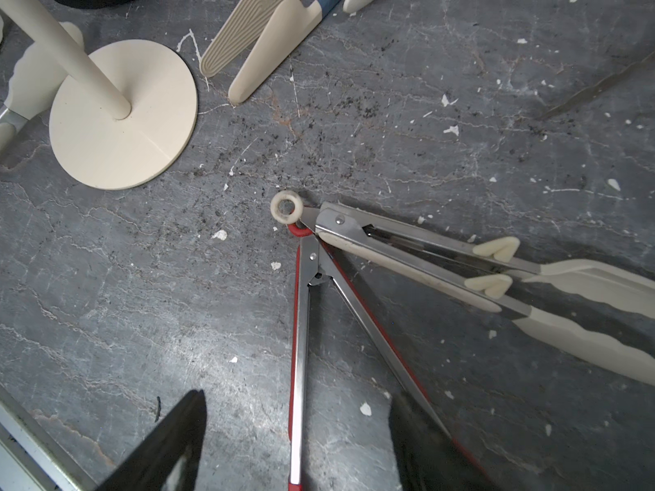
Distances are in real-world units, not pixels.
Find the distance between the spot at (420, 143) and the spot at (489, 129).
5.2 centimeters.
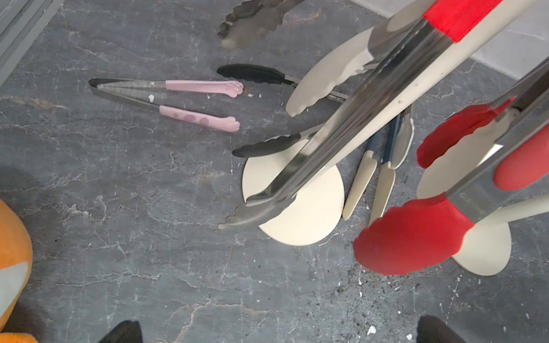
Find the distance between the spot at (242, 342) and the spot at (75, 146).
27.0 centimeters.
